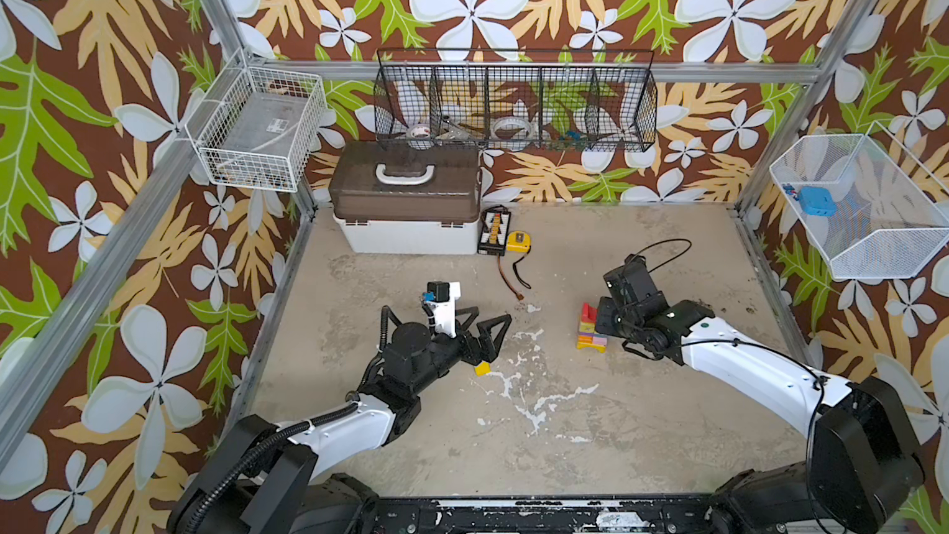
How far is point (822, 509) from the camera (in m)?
0.473
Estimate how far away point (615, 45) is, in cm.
91.9
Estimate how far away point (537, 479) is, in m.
0.812
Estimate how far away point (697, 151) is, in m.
1.136
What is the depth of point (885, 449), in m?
0.459
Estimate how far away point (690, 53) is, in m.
0.936
